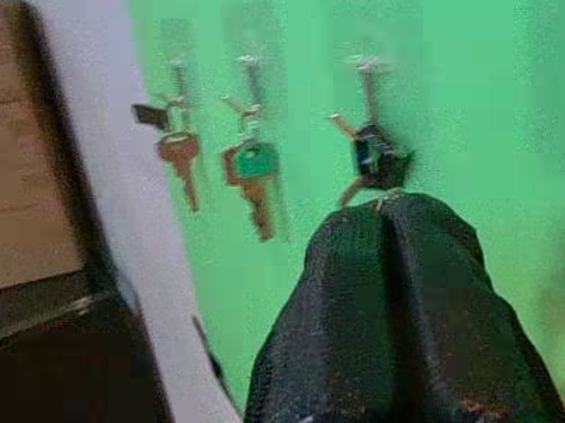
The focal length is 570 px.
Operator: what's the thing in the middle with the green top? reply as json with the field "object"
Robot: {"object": "key"}
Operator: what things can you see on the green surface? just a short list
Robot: keys, key rings, hooks
Operator: Tell me how far into the scene the black-headed key near (374, 153) sits, measured from the camera. (Unit: inches)
Robot: Somewhere near 6.8 inches.
Operator: Checking: how far is the point at (274, 193) from the black-headed key near (374, 153)? (Unit: inches)
Robot: Just about 4.0 inches.
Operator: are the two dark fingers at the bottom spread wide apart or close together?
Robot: close together
Operator: What depth does the camera see the point at (218, 106) at? (Unit: inches)
Robot: Depth: 11.6 inches.
Operator: the depth at the point at (485, 65)? (Unit: inches)
Robot: It's about 5.2 inches away.
